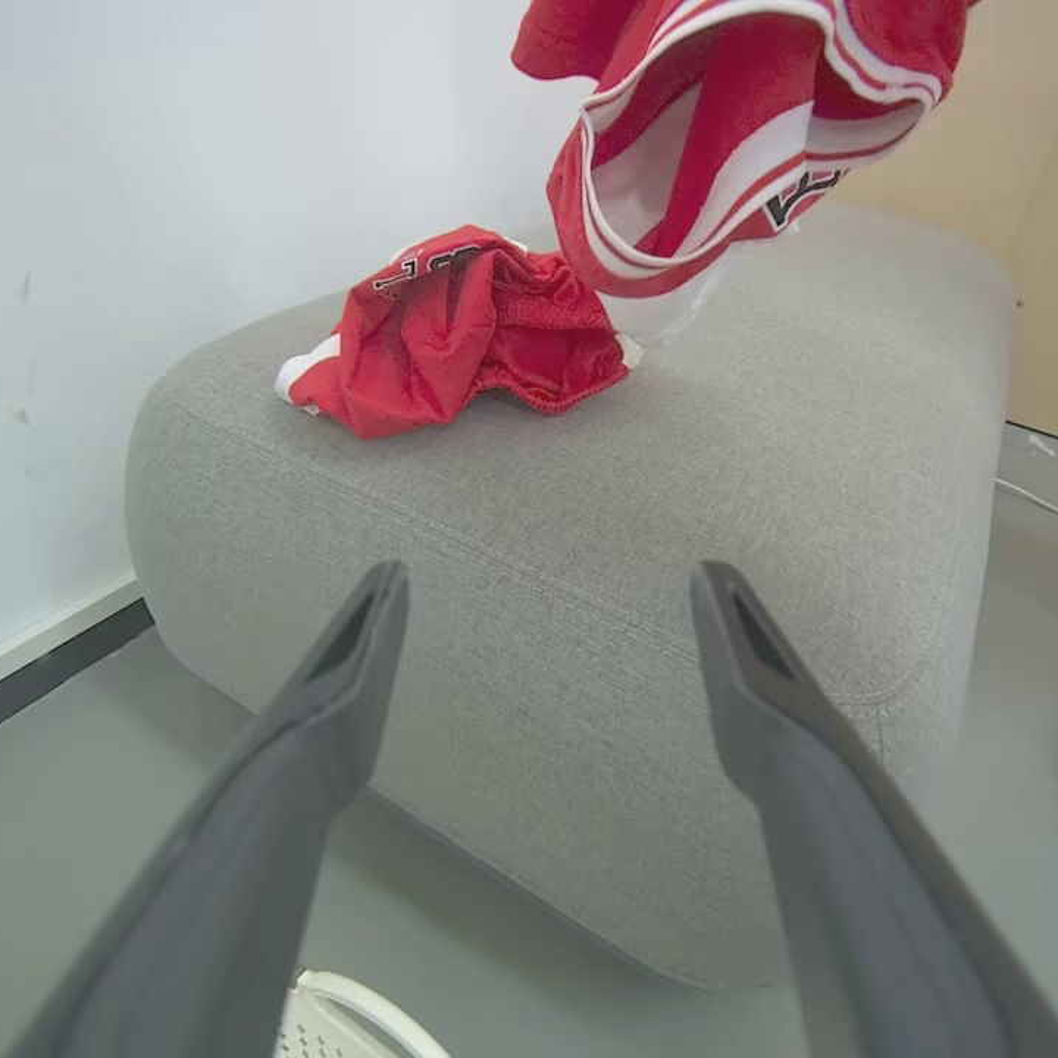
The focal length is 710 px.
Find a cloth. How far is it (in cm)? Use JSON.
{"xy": [473, 318], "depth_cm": 39.7}
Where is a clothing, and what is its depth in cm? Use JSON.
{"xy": [760, 93], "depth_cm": 22.5}
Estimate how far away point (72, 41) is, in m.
0.462
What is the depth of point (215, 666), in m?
0.513
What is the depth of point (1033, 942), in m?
0.563
